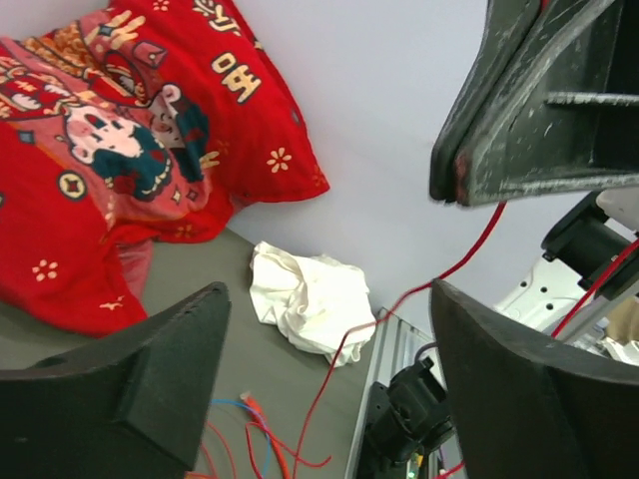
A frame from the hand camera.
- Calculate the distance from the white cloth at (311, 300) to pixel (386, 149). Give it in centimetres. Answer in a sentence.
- It comes to 30.6 centimetres.
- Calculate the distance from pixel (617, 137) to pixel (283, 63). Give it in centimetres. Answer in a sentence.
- It comes to 66.2 centimetres.
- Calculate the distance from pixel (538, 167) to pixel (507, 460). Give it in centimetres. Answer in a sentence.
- It comes to 7.1 centimetres.
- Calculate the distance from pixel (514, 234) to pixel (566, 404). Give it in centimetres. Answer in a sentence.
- It comes to 70.9 centimetres.
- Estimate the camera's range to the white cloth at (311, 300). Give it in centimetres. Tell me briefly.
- Depth: 60.6 centimetres.
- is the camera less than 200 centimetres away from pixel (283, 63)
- yes
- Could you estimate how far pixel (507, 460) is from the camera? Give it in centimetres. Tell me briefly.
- Close to 8.2 centimetres.
